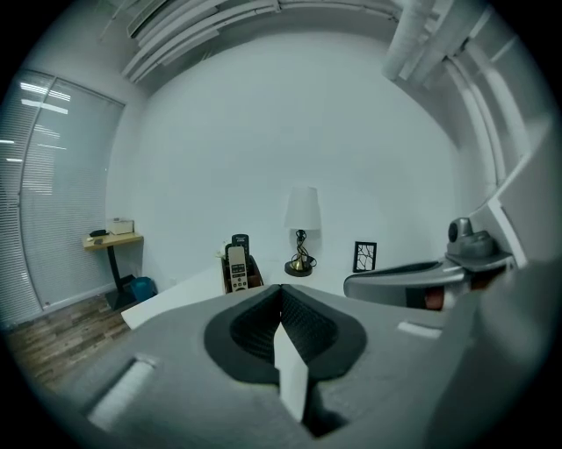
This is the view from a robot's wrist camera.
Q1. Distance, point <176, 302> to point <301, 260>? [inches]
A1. about 20.0 in

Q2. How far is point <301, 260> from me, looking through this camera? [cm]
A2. about 59.4 cm

